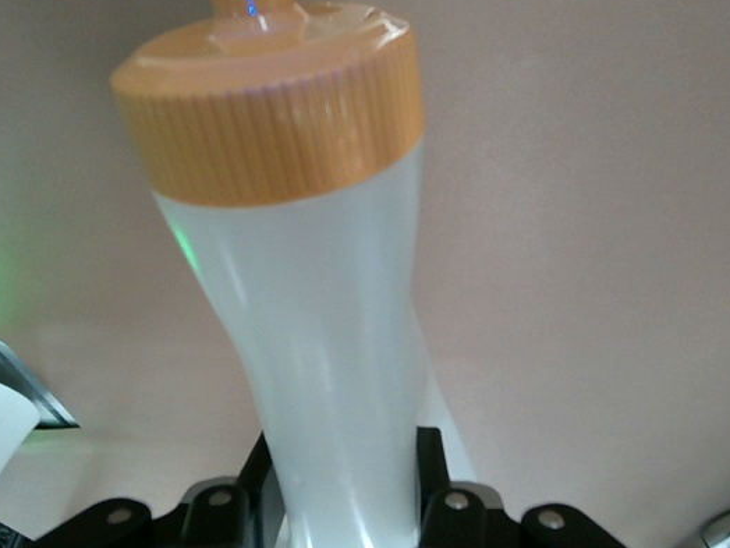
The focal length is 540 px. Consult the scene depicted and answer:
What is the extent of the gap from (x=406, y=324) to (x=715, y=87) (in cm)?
20.8

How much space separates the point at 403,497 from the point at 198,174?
9.2 cm

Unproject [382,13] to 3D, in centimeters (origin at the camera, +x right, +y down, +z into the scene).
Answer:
(0.8, -12.1, 24.6)

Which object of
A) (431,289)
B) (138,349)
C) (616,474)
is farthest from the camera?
(616,474)

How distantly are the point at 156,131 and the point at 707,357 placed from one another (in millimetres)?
518

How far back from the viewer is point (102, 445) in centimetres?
64.7

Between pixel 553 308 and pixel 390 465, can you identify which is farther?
pixel 553 308

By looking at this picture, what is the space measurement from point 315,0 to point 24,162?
206 mm

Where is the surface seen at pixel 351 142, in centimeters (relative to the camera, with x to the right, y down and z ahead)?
(-0.2, -2.1, 8.6)

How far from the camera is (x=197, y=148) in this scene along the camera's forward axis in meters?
0.081

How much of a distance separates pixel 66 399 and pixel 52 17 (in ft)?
1.375

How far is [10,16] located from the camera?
257mm

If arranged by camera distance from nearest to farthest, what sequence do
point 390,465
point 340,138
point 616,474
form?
1. point 340,138
2. point 390,465
3. point 616,474

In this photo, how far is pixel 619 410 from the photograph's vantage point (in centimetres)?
54.7

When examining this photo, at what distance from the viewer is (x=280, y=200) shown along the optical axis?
85 mm

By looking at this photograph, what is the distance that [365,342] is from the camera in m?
0.104

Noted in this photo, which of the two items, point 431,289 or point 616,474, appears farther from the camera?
point 616,474

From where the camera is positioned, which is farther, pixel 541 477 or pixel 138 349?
pixel 541 477

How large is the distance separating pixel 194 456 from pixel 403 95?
1.847 ft

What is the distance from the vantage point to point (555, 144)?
30.0cm

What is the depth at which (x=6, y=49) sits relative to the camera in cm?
27.0

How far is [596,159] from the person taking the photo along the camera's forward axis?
30.7 centimetres

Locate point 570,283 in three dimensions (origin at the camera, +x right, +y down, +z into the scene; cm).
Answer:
(15.3, 0.7, 39.4)
